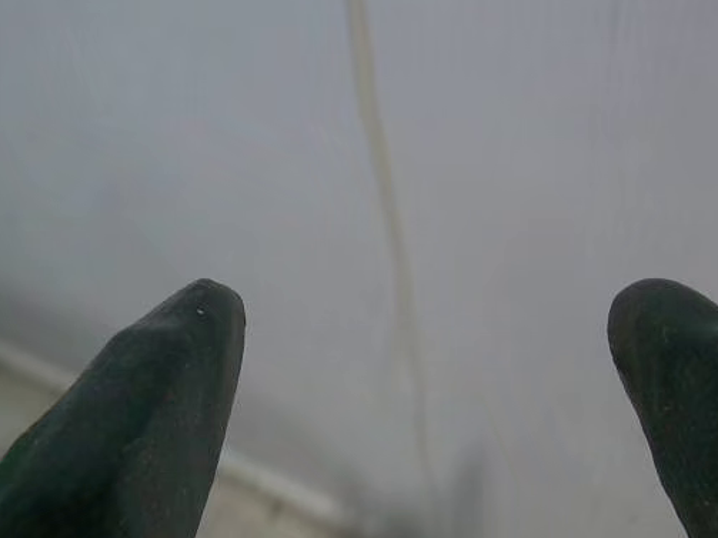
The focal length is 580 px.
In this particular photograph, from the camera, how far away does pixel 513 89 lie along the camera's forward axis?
194 mm

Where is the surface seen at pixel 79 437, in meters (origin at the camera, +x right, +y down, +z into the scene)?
(-0.029, 0.018, 0.062)

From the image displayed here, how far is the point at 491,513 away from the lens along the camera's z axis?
0.47 meters

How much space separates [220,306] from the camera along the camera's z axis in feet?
0.31

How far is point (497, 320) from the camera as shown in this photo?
28.7 cm

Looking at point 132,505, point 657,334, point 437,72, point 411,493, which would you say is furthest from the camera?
point 411,493

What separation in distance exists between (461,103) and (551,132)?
0.111 ft

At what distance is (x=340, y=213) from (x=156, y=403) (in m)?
0.23

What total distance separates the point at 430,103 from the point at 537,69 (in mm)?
44

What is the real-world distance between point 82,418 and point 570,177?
0.605ft

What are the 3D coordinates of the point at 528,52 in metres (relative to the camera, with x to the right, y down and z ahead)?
(0.055, -0.070, 0.182)

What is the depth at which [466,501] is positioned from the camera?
48.4 centimetres

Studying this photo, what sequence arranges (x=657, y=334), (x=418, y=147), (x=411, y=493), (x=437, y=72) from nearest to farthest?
(x=657, y=334) → (x=437, y=72) → (x=418, y=147) → (x=411, y=493)

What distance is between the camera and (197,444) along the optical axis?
0.08m

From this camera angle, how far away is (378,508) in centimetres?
62.9

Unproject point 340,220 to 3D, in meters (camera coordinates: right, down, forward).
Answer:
(-0.009, -0.024, 0.292)

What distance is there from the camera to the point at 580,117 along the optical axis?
0.19 m

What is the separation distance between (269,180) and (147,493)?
244 millimetres

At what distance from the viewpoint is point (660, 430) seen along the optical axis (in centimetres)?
8.3

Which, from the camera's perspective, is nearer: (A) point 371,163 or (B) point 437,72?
(B) point 437,72

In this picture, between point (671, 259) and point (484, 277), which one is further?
point (484, 277)

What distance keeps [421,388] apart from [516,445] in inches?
2.87

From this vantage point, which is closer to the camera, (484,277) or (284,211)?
(484,277)
